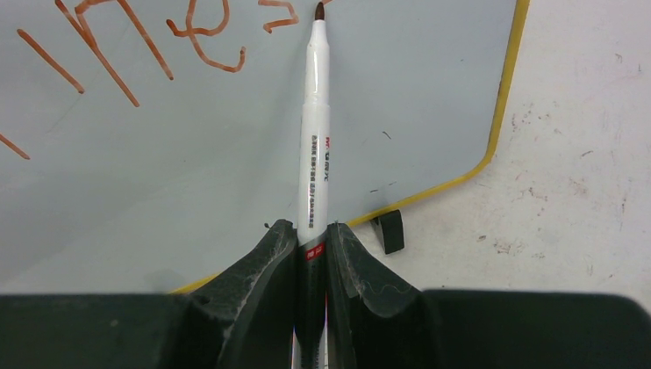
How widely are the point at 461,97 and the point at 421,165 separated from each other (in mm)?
47

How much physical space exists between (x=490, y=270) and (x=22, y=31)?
256mm

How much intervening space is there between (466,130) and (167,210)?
157 mm

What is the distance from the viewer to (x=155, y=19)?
10.9cm

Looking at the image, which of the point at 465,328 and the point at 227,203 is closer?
the point at 465,328

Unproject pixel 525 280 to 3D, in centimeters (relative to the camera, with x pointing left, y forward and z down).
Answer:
(-12.7, 24.3, 6.1)

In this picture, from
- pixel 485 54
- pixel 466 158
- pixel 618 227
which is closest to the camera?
pixel 485 54

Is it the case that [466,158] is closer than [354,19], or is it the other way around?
[354,19]

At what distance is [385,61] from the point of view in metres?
0.149

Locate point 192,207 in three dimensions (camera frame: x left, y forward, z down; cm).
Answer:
(6.4, 18.3, 1.1)

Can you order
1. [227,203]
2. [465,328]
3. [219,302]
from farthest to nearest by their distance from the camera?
[227,203], [219,302], [465,328]

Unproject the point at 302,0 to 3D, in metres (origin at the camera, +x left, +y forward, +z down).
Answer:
(0.007, 0.119, -0.058)

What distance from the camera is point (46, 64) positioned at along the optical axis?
0.109 m

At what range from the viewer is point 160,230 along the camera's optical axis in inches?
7.42

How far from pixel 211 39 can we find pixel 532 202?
229 mm

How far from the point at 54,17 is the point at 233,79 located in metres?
0.053

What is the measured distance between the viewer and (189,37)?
0.116 metres

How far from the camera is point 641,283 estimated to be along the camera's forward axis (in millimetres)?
240

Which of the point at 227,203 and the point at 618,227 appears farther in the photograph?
the point at 618,227

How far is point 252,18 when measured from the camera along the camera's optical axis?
11.8cm

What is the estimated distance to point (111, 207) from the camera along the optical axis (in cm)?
16.6

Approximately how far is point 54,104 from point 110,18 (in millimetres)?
36

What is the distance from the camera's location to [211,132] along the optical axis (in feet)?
0.490
